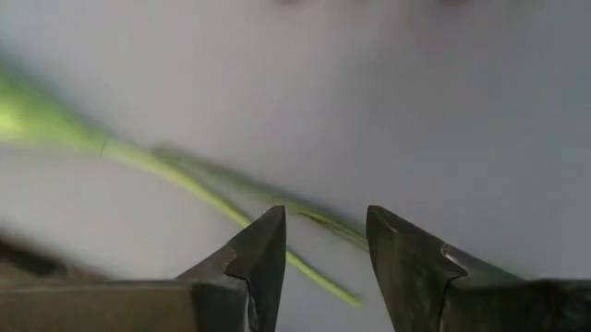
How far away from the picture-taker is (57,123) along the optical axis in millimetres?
145

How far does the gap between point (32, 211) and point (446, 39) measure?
0.230 metres

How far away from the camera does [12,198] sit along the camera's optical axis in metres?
0.166

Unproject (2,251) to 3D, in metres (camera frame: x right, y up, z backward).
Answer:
(-0.179, -0.050, -0.179)

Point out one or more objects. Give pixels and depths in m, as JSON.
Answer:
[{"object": "thin green stem", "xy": [193, 188], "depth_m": 0.155}]

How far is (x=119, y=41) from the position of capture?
131 mm

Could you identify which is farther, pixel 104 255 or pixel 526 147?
pixel 104 255

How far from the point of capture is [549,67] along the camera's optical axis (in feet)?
0.404

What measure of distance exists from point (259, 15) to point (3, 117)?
0.122 metres

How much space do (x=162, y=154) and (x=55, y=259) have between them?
0.105 metres

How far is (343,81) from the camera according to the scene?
0.131 meters

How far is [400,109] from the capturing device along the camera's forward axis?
0.439 ft

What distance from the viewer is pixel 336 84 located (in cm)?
13.2

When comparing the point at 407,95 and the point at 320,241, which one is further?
the point at 320,241

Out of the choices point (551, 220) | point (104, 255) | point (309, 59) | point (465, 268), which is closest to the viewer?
point (465, 268)

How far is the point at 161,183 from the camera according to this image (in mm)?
156

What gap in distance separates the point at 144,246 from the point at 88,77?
3.71 inches

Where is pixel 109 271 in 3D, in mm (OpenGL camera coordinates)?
(-115, -63, -180)
